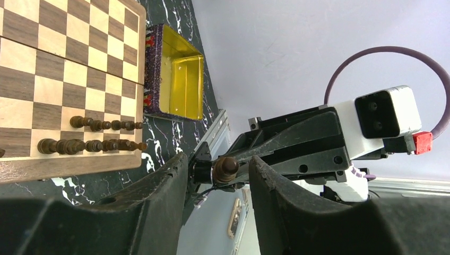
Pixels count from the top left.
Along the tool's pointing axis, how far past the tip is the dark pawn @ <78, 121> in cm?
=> approx. 10.7 centimetres
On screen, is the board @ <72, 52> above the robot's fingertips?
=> yes
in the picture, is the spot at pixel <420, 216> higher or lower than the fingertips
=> lower
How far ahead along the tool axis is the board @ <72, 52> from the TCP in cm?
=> approx. 17.6 centimetres
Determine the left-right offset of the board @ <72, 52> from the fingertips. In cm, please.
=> left 18.5 centimetres
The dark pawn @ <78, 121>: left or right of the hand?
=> left
